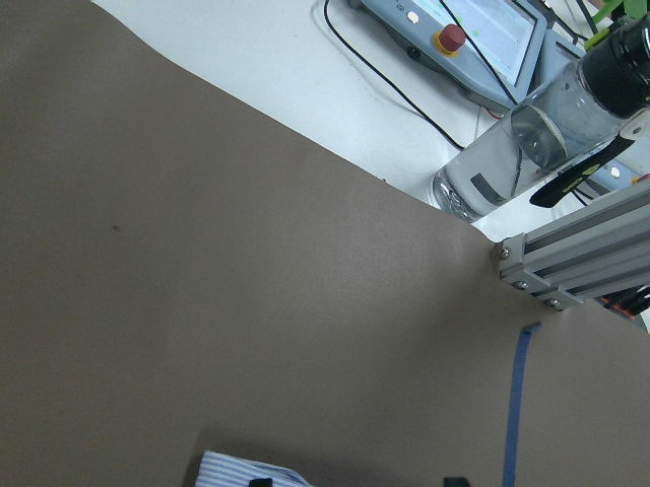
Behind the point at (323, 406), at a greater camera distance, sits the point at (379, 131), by 0.242 m.
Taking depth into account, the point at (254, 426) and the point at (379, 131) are 0.352 m apart.
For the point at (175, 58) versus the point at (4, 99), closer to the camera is the point at (4, 99).
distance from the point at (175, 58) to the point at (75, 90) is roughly 0.179 m
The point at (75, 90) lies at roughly 0.263 m from the camera.
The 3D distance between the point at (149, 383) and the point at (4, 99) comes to 0.165 m.
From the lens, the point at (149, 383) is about 0.229 m away.
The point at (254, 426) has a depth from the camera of 0.243 m.
